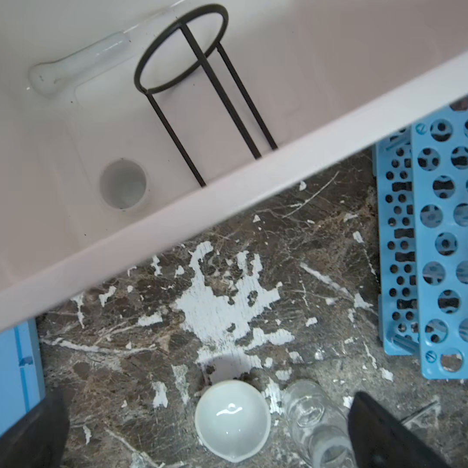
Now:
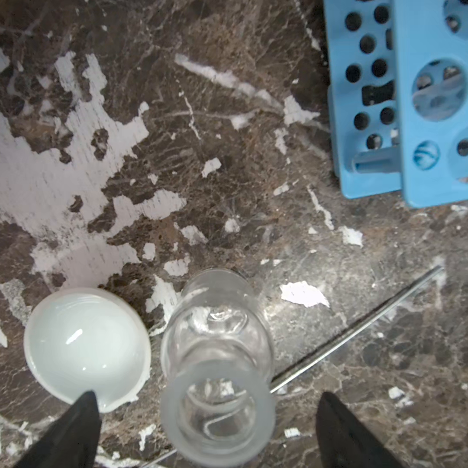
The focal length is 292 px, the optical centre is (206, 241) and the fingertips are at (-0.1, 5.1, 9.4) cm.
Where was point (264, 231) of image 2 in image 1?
[337, 363]
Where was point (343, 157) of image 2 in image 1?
[386, 333]
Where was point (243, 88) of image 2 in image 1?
[334, 285]
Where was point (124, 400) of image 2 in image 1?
[248, 456]
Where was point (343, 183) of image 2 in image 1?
[384, 345]
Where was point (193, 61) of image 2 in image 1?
[309, 267]
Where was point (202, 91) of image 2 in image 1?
[312, 282]
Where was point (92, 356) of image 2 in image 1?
[233, 425]
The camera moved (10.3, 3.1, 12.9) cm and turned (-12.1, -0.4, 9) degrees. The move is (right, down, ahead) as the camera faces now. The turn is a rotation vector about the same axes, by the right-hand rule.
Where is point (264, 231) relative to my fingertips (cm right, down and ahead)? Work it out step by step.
Match in image 1: (337, 363)
Lens distortion: small
With the camera's turn undone = (337, 363) rotated by (12.1, 0.4, -9) degrees = (344, 276)
Parallax in x = 344 - 264 = 80 px
Pixels from centre = 344 - 206 = 138 px
Depth = (focal length * move right - pixels from centre * move ahead) / parallax = (292 * 10.3 - 138 * 12.9) / 80 = (3007.6 - 1780.2) / 80 = 1227.4 / 80 = 15.3 cm
Right of the camera = (x - centre x) * depth / focal length = (264 - 206) * 15.3 / 292 = 3.0 cm
Down from the camera = (y - centre y) * depth / focal length = (231 - 241) * 15.3 / 292 = -0.5 cm
From the fingertips = (right, down, depth) - fingertips = (3.0, -0.5, 15.3) - (-0.1, 5.1, 9.4) = (3.1, -5.6, 5.9) cm
Would closing now pinch that exact spot? no
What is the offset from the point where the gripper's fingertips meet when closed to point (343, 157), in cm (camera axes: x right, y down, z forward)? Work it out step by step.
Match in image 1: (386, 333)
Lens distortion: small, but non-square pixels can throw off triangulation
Estimated depth ~ 13.7 cm
Right of the camera ~ 6.5 cm
Down from the camera ~ -3.7 cm
From the fingertips = (right, down, depth) - fingertips = (6.5, -3.7, 13.7) - (-0.1, 5.1, 9.4) = (6.6, -8.8, 4.3) cm
Would closing now pinch that exact spot? no
